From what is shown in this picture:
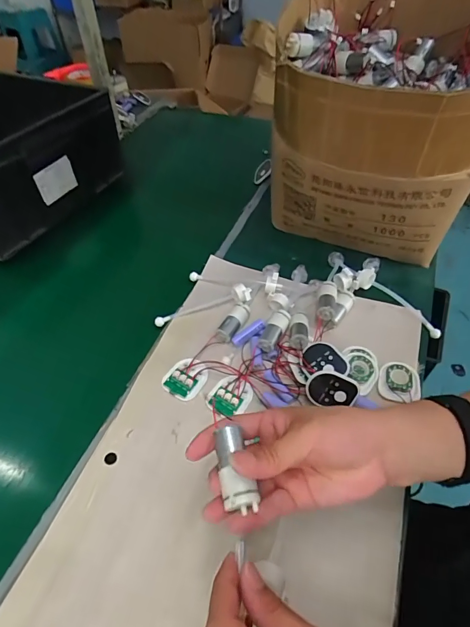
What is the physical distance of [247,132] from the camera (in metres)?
1.000

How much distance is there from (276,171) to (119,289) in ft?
1.564

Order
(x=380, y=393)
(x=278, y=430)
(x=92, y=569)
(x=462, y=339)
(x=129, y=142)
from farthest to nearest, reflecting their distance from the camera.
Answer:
(x=462, y=339) → (x=129, y=142) → (x=380, y=393) → (x=92, y=569) → (x=278, y=430)

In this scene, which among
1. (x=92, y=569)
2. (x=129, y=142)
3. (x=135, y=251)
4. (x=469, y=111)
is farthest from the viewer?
(x=129, y=142)

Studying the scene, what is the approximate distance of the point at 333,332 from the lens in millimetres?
562

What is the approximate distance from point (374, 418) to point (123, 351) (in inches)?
29.95

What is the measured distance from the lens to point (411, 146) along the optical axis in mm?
471

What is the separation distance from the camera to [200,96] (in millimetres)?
1926

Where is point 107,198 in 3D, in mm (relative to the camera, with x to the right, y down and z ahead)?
(-274, -249, 847)

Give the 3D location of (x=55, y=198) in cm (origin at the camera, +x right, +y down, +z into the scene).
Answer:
(-33.2, -21.3, 72.8)

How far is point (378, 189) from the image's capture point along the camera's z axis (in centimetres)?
51.4

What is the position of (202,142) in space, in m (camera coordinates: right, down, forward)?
(-0.086, -0.448, 1.028)

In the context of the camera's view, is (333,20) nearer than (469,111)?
No

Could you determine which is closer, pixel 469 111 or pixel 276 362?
pixel 469 111

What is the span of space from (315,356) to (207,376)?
13.9 centimetres

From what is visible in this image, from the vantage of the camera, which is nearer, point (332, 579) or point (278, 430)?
point (278, 430)

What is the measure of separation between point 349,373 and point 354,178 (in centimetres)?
25.0

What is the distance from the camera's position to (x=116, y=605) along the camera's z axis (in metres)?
0.352

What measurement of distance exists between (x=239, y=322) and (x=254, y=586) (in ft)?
1.124

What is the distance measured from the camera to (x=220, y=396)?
48.3cm

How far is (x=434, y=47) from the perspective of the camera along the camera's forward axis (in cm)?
55.7

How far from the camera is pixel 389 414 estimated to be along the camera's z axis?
0.317m

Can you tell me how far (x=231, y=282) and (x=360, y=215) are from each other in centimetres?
21.5
